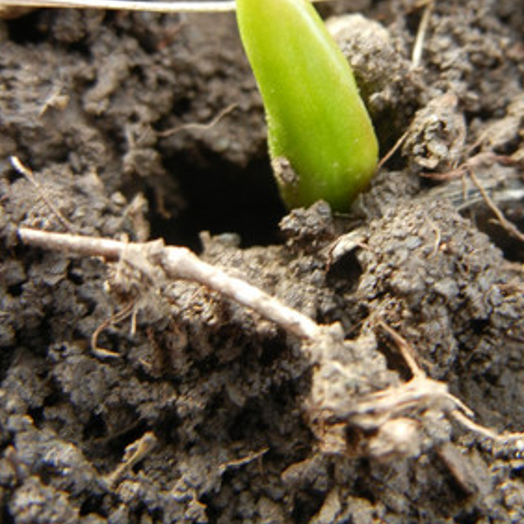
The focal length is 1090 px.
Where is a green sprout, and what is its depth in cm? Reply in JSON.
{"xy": [301, 88], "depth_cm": 11.1}
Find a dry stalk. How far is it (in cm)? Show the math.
Pixel: (327, 348)
Opposite edges: (19, 229), (428, 430)
Size in the image = √((428 - 19)² + (430 - 229)²) = 456 px
True size ≈ 3.9 cm
Distance = focal length × true size / size in the image = 1090 × 3.9 / 456 = 9.3 cm
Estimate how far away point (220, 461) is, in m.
0.103
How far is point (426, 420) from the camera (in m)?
0.094
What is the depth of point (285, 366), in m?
0.104
